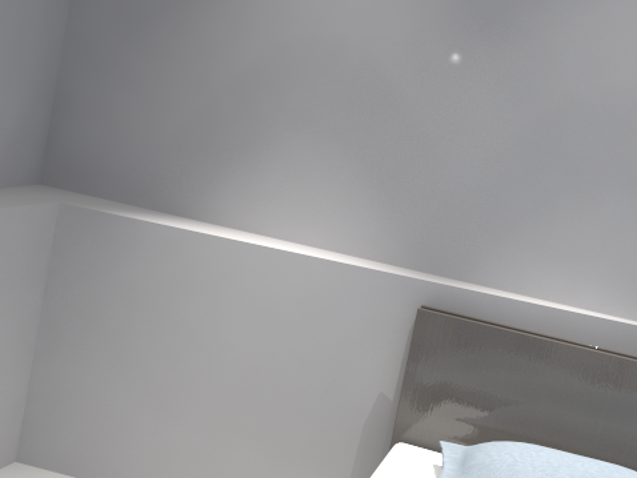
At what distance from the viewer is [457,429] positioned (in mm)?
3663

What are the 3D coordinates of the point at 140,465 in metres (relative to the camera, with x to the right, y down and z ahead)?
(-0.59, 0.75, 3.95)

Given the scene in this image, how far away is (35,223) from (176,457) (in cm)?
90

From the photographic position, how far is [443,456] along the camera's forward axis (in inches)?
133

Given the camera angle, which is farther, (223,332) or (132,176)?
(132,176)

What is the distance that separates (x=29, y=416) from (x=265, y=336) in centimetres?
86

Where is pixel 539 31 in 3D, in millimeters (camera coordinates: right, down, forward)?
(688, -651, 3715)

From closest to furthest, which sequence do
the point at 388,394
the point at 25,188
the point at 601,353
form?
the point at 601,353, the point at 388,394, the point at 25,188

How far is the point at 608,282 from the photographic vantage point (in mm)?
3742

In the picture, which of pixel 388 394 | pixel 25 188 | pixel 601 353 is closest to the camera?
pixel 601 353

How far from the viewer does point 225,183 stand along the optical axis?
403 cm

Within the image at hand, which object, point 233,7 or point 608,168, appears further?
point 233,7

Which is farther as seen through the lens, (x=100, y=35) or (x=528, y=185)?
(x=100, y=35)

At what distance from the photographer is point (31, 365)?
3.96 metres

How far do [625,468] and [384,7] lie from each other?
5.18ft

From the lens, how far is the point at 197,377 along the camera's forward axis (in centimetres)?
389

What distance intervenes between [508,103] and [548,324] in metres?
0.70

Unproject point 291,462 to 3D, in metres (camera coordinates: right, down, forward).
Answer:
(-0.09, 0.72, 3.87)

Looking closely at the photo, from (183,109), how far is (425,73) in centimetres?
85

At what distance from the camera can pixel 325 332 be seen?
381 centimetres

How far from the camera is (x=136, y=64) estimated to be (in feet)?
13.3

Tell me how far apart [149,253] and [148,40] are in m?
0.76

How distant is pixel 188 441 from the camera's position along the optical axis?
154 inches
